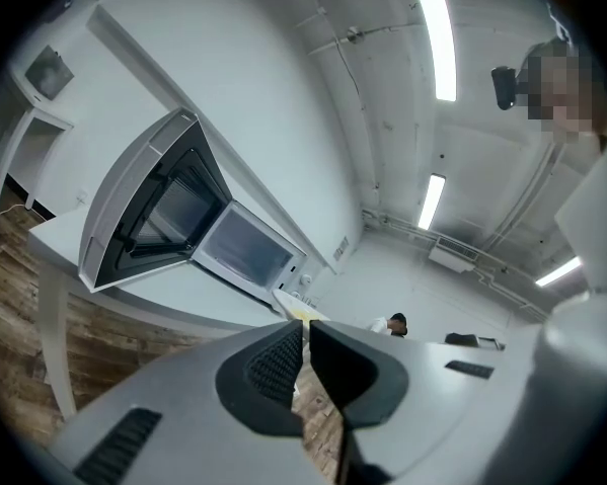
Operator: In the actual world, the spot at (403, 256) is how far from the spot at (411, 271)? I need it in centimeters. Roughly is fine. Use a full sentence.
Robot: Measured in 3D, the distance from the spot at (403, 256) to the spot at (411, 271) is 42 centimeters.
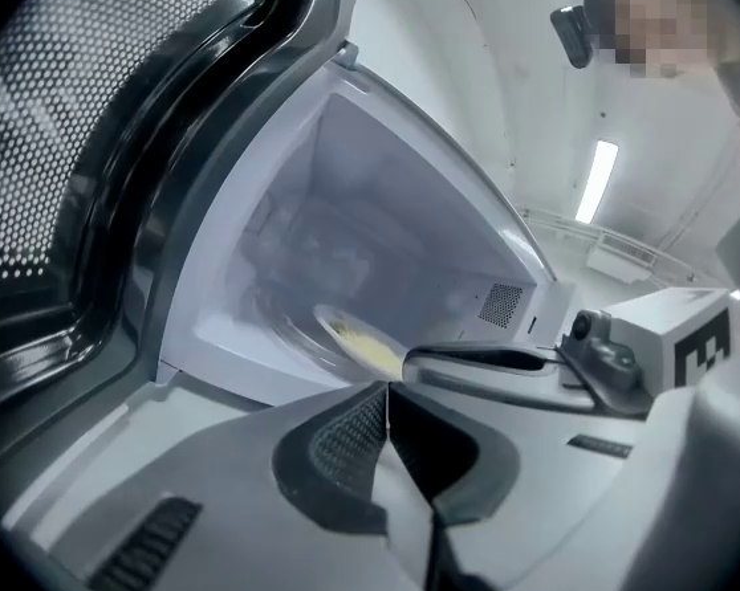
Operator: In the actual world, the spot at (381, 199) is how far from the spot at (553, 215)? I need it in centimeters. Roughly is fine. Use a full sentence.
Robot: Measured in 3D, the distance from the spot at (381, 199) to the spot at (553, 215) is 341 centimeters.
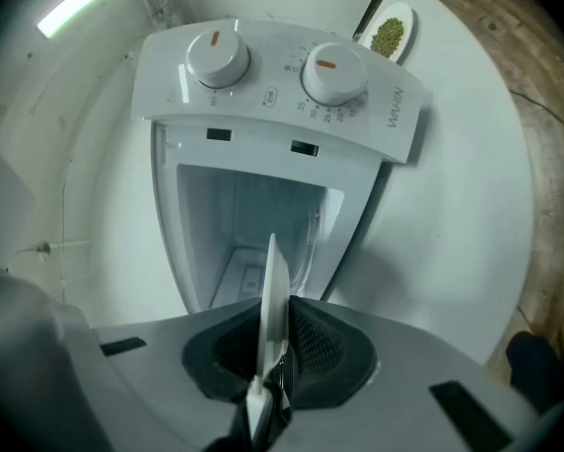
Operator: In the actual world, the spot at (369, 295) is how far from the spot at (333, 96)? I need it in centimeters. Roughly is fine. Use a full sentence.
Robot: Measured in 3D, the distance from the spot at (369, 295) to the spot at (333, 96) is 19 centimeters.
